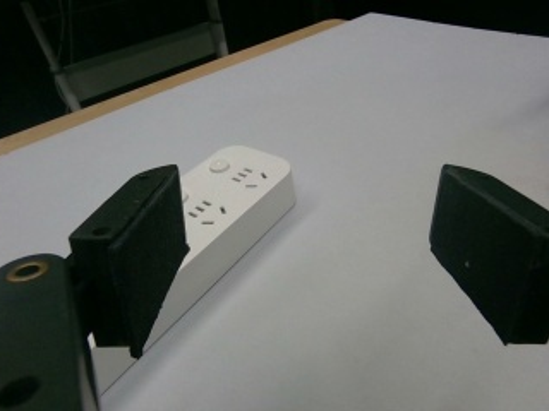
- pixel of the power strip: (232, 201)
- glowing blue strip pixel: Glowing blue strip not visible
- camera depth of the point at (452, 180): 0.097 m
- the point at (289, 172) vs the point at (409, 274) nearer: The point at (409, 274)
